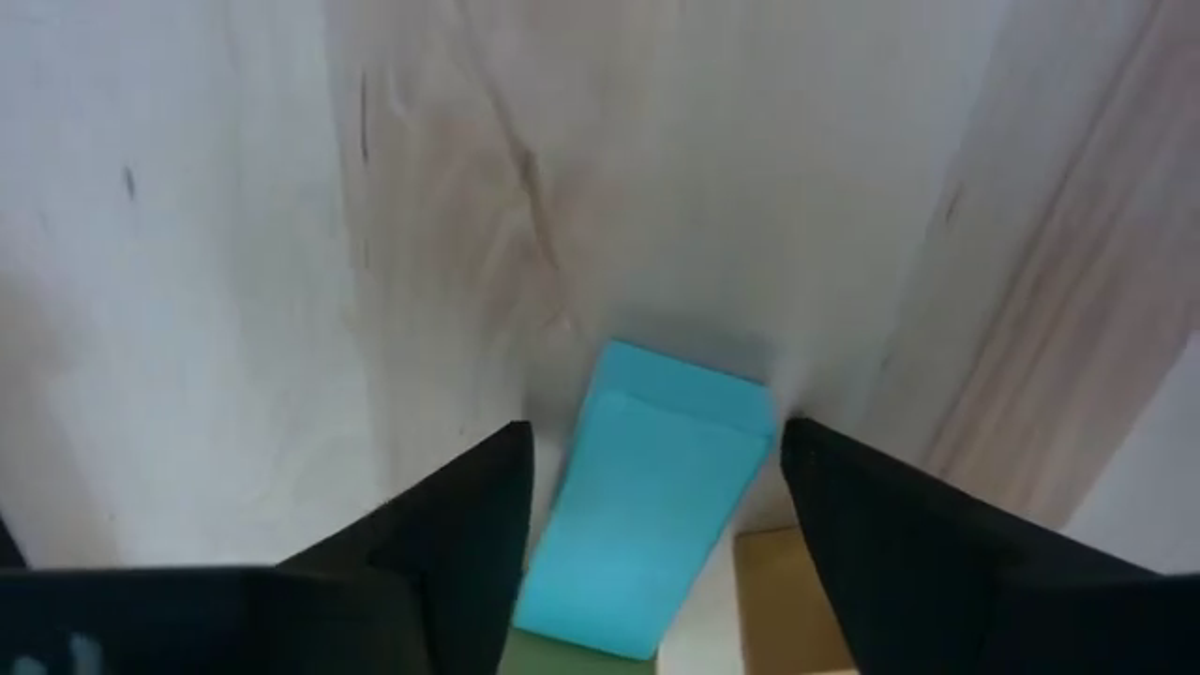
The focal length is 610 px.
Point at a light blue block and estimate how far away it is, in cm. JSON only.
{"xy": [677, 420], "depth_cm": 8.2}
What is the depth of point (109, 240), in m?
0.088
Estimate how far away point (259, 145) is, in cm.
7.8
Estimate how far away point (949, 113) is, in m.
0.069
